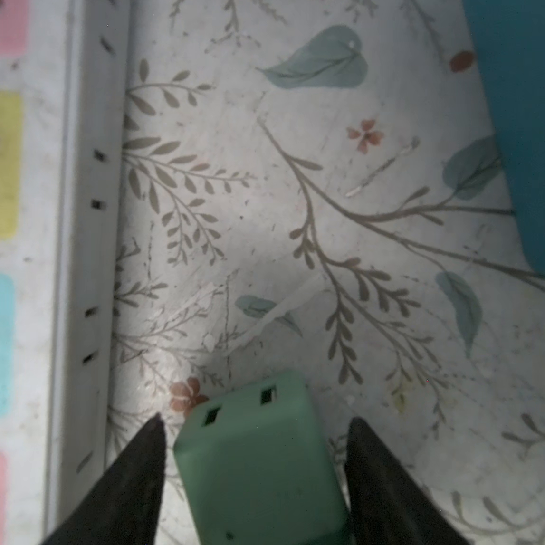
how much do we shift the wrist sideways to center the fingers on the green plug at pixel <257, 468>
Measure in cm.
Right 0.1 centimeters
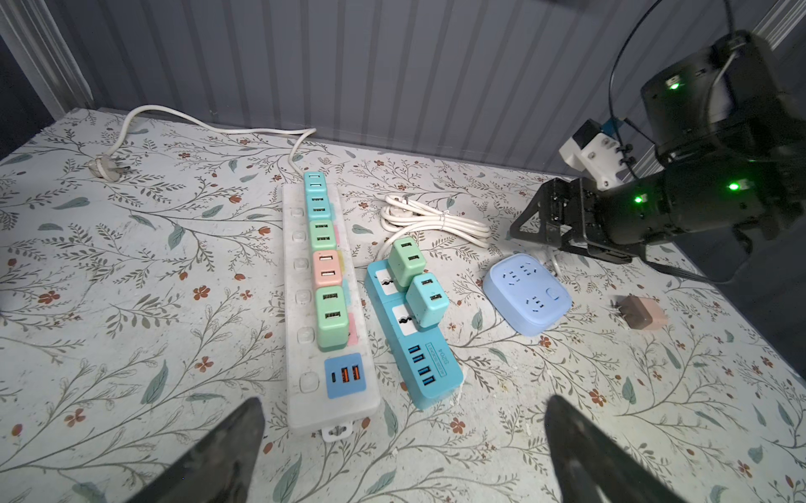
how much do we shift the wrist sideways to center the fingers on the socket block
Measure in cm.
Right 16.7 centimeters
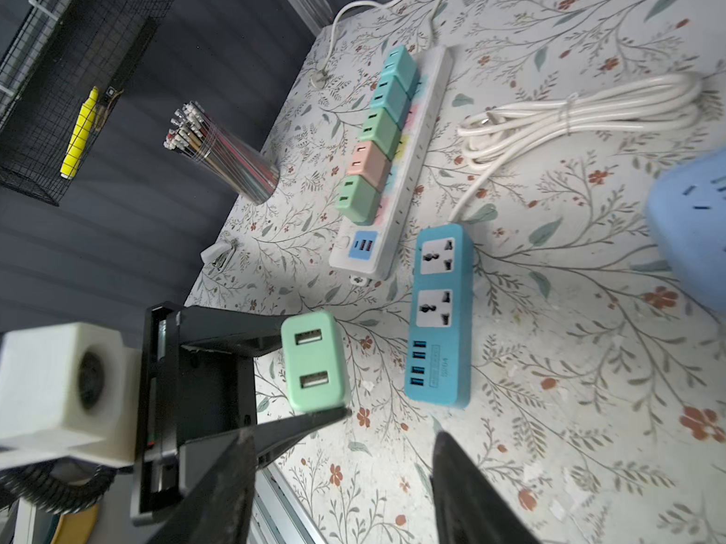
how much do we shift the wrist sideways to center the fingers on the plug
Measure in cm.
Left 1.2 centimeters
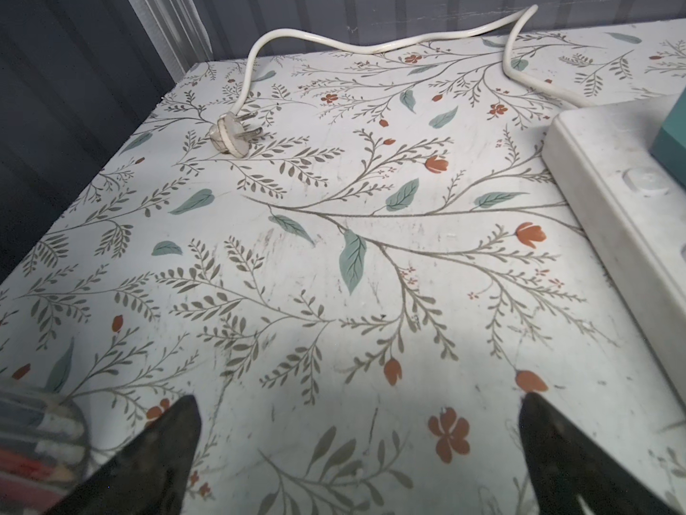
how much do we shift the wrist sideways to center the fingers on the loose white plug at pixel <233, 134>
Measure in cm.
Left 9.1 centimeters
